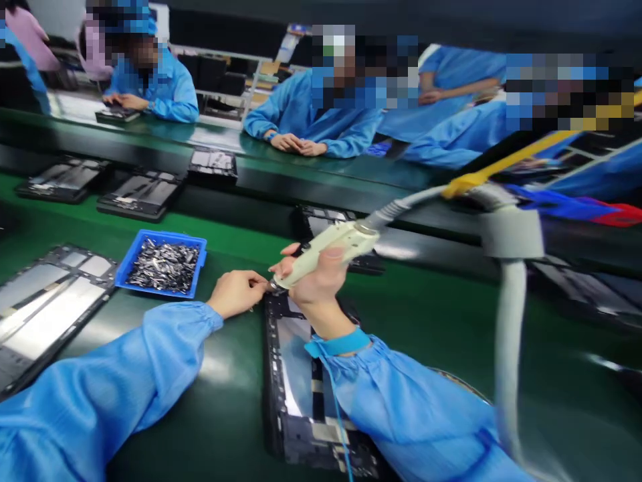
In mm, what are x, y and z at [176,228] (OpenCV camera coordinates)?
(-297, -39, 418)

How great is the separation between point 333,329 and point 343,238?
13.8 centimetres

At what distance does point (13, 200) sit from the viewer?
0.202 m

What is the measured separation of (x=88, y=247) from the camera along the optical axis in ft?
0.798

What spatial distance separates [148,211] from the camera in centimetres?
39.2

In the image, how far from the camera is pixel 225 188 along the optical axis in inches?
24.90

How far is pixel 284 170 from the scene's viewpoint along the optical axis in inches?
42.04

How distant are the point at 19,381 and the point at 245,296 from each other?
30.2 centimetres

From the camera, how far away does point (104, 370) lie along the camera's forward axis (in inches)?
5.29

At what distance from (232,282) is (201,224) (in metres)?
0.251

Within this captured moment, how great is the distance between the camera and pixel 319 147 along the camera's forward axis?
104.5 cm

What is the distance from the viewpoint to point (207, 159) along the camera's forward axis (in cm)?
64.9

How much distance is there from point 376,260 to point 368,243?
1.190 feet

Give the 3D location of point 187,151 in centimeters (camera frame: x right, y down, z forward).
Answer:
(-41.8, -43.5, 65.2)

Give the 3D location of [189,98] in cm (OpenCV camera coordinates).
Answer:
(-53.6, -90.6, 85.9)

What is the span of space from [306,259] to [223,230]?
29.2 centimetres

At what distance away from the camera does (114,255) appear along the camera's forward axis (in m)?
0.261

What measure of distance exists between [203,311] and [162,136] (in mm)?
1239
